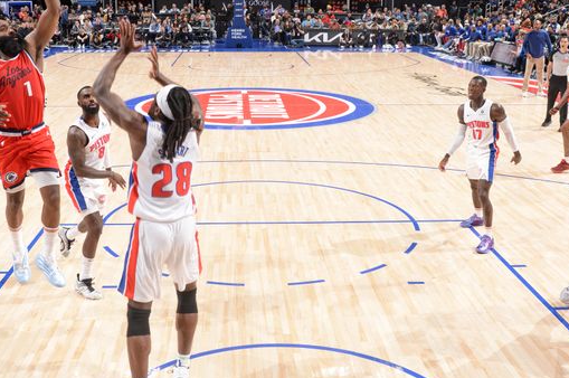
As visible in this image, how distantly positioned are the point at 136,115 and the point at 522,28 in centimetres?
1751

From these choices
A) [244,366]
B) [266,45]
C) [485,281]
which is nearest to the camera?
[244,366]

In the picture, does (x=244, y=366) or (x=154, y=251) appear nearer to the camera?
(x=154, y=251)

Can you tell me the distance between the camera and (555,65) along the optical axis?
36.0 ft

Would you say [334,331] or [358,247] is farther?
[358,247]

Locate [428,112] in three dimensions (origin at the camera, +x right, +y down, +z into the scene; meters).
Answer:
(2.71, -1.45, 12.89)

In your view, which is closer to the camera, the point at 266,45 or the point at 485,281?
the point at 485,281

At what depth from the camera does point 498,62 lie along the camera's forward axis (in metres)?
20.1

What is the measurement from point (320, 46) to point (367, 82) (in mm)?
10117

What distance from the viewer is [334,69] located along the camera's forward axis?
62.7 feet

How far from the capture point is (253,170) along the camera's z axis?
29.1 feet

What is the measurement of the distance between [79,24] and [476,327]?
23.6m

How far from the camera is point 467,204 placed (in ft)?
24.9

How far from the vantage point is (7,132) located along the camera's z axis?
200 inches

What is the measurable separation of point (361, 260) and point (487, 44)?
1676cm

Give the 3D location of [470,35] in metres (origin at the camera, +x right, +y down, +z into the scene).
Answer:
(6.11, -5.07, 22.50)

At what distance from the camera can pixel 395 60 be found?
2174 centimetres

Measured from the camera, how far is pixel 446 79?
679 inches

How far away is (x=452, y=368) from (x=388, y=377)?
434 mm

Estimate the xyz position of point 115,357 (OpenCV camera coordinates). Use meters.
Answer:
(-1.09, 1.08, 4.40)

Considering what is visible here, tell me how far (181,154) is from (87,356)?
5.51 feet

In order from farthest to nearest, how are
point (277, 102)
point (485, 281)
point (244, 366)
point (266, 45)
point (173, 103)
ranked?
point (266, 45) > point (277, 102) > point (485, 281) > point (244, 366) > point (173, 103)

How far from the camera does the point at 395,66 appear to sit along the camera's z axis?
66.2 ft
